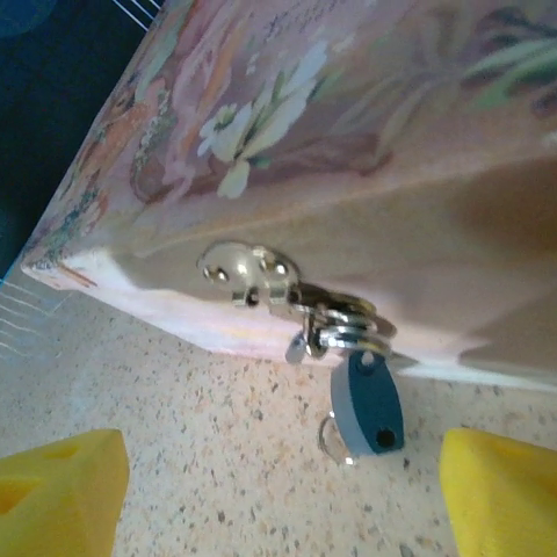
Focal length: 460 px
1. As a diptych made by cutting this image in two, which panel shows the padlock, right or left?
right
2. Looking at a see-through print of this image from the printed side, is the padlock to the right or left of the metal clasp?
right
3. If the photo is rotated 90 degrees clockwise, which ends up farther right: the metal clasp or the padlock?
the metal clasp
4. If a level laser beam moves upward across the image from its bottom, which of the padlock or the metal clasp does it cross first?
the padlock
